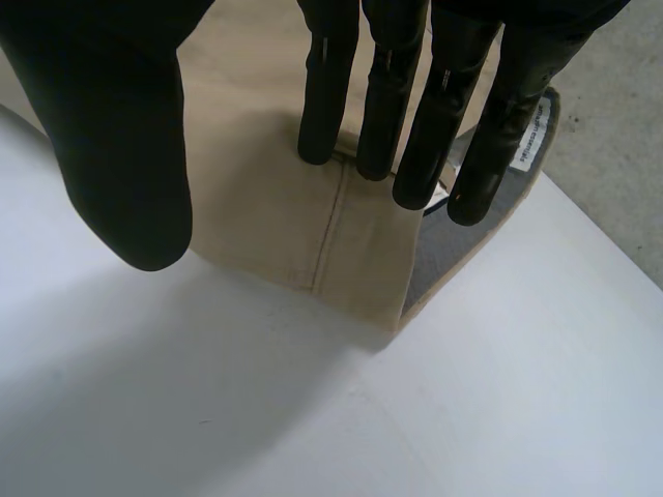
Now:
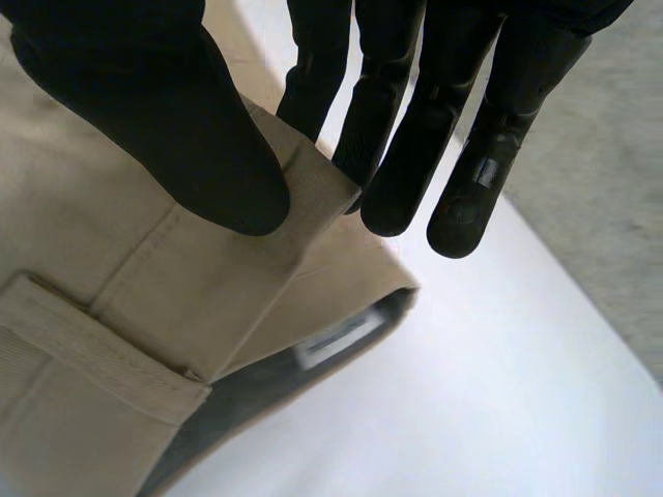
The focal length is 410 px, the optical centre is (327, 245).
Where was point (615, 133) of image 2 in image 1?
[605, 150]
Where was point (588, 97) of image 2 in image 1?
[575, 116]
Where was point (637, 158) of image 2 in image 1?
[629, 175]
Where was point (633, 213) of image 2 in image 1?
[630, 231]
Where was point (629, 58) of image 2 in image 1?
[612, 77]
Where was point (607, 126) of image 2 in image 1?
[596, 144]
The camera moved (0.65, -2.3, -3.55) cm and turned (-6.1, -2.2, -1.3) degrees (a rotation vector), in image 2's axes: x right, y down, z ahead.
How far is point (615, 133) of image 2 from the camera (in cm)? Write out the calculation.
Match in image 1: (605, 150)
Lens distortion: small
Without the rotation = (605, 150) rotated by (6.1, 2.2, 1.3) degrees = (641, 106)
Parallax in y = 106 - 133 = -27 px
Pixels from centre = 106 - 245 = -139 px
Depth = (focal length * move down - pixels from centre * move ahead) / parallax = (410 * (-2.3) - (-139) * (-3.55)) / (-27) = (-943 - 493.45) / (-27) = -1436.45 / (-27) = 53.2 cm
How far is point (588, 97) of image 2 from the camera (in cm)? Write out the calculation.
Match in image 1: (575, 116)
Lens distortion: small
Without the rotation = (575, 116) rotated by (6.1, 2.2, 1.3) degrees = (611, 68)
Parallax in y = 68 - 97 = -29 px
Pixels from centre = 68 - 245 = -177 px
Depth = (focal length * move down - pixels from centre * move ahead) / parallax = (410 * (-2.3) - (-177) * (-3.55)) / (-29) = (-943 - 628.35) / (-29) = -1571.35 / (-29) = 54.2 cm
